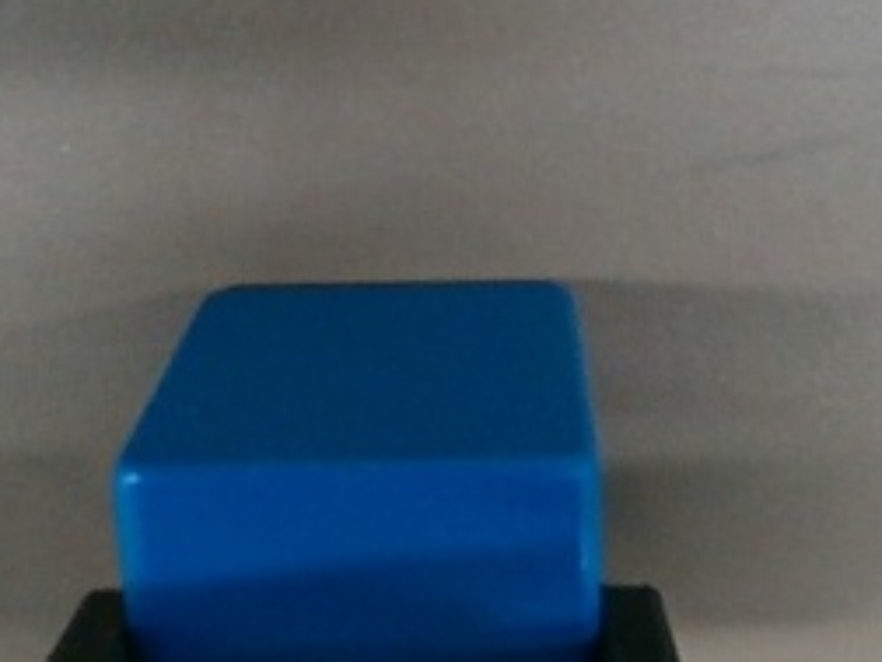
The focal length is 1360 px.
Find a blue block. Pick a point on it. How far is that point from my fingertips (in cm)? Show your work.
Where the fingertips would meet: pixel (370, 649), depth ≈ 16.4 cm
Blue block: pixel (362, 464), depth ≈ 13.7 cm
Ahead = object depth - fingertip depth = 13.7 - 16.4 = -2.7 cm
Right of the fingertips ≈ 0.1 cm
Down from the fingertips ≈ -2.9 cm
Straight-line distance = sqrt(ahead^2 + right^2 + down^2) = sqrt((-2.7)^2 + 0.1^2 + (-2.9)^2) = 4.0 cm
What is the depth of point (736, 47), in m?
0.17
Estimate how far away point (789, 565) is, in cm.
19.1
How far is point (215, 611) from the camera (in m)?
0.14
